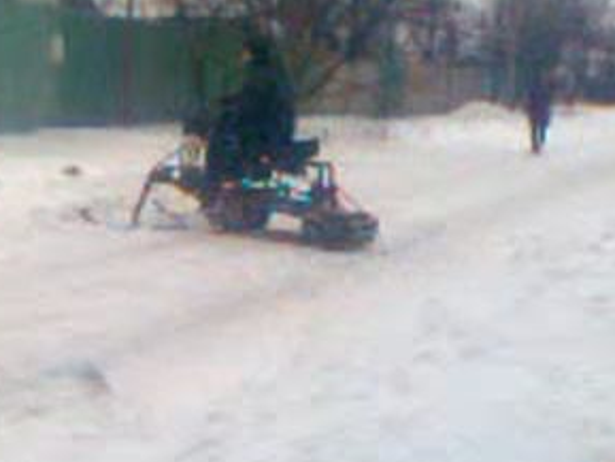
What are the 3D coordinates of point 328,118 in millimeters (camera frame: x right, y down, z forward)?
(567, -3030, 39206)

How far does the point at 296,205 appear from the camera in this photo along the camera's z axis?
1382 cm

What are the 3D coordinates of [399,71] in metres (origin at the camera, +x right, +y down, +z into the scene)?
(2.77, -4.84, 44.35)

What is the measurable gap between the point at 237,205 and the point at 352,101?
28540 millimetres

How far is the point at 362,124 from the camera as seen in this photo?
3698 cm

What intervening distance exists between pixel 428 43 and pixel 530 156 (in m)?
27.9

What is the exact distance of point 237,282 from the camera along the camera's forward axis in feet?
36.6

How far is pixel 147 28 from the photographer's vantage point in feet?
99.6

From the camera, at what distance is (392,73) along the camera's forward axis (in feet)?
143

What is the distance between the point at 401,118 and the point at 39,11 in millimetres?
19778

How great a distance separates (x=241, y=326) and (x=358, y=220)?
4153mm

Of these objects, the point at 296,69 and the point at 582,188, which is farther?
the point at 296,69

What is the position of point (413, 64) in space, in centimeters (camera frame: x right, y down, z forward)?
(349, -545, 4809)

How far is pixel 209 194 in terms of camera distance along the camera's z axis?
13.9 m

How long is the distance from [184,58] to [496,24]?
132 ft

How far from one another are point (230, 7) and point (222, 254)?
20.7 m

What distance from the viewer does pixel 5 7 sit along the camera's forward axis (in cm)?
2472

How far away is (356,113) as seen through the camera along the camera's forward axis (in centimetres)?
4244

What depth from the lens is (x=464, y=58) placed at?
6526 cm
